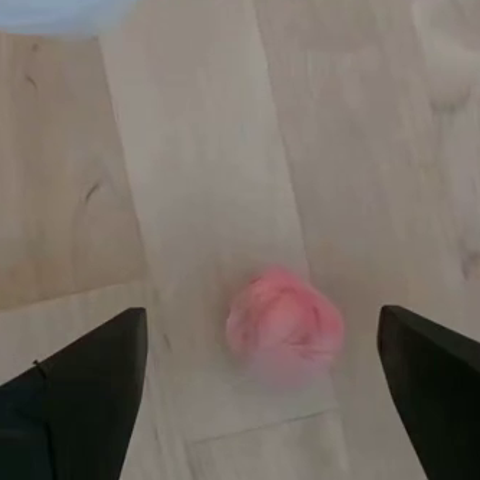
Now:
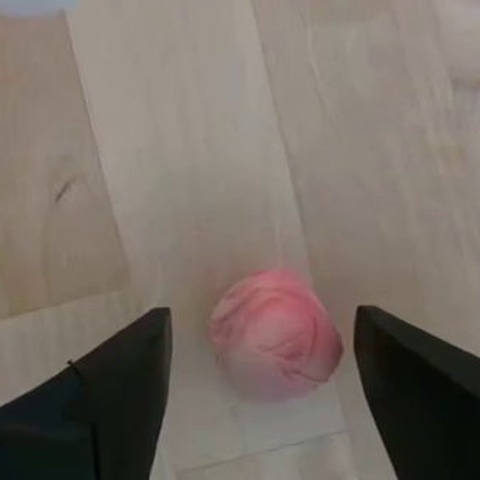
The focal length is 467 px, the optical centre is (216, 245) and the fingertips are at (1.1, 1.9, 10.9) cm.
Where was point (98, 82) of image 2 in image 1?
[126, 97]
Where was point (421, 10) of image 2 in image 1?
[406, 43]
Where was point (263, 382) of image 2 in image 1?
[269, 367]
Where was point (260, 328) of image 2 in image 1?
[269, 318]
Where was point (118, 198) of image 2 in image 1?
[140, 199]
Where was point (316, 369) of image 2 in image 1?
[317, 355]
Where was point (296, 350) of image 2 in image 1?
[299, 338]
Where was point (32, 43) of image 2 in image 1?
[69, 62]
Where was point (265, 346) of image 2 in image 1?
[273, 334]
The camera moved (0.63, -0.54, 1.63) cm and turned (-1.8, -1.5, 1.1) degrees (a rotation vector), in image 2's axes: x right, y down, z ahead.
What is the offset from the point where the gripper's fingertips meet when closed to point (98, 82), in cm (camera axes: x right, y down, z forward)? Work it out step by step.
Same point in image 1: (126, 97)
Lens distortion: small
With the camera's turn undone = (126, 97) rotated by (1.8, 1.5, -1.1) degrees = (135, 83)
Parallax in x = 135 - 98 = 37 px
Pixels from centre = 135 - 216 = -81 px
Depth = (focal length · move right - pixels from centre · move ahead) / parallax = (467 · 0.63 - (-81) · 1.63) / 37 = (294.21 - (-132.03)) / 37 = 426.24 / 37 = 11.5 cm
Right of the camera = (x - centre x) · depth / focal length = (98 - 216) · 11.5 / 467 = -2.9 cm
Down from the camera = (y - centre y) · depth / focal length = (82 - 245) · 11.5 / 467 = -4.0 cm
From the fingertips = (right, down, depth) - fingertips = (-2.9, -4.0, 11.5) - (1.1, 1.9, 10.9) = (-4.0, -5.9, 0.6) cm
Between the fingers? no
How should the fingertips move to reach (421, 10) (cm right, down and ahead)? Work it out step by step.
Same point in image 1: (406, 43)
Lens distortion: small
With the camera's turn undone = (406, 43) rotated by (1.8, 1.5, -1.1) degrees = (419, 19)
Parallax in y = 19 - 10 = 9 px, too small to triangulate
Estimated depth ≈ 12.2 cm
Right of the camera = (x - centre x) · depth / focal length = (421 - 216) · 12.2 / 467 = 5.4 cm
Down from the camera = (y - centre y) · depth / focal length = (10 - 245) · 12.2 / 467 = -6.1 cm
From the fingertips = (right, down, depth) - fingertips = (5.4, -6.1, 12.2) - (1.1, 1.9, 10.9) = (4.3, -8.0, 1.3) cm
Between the fingers? no
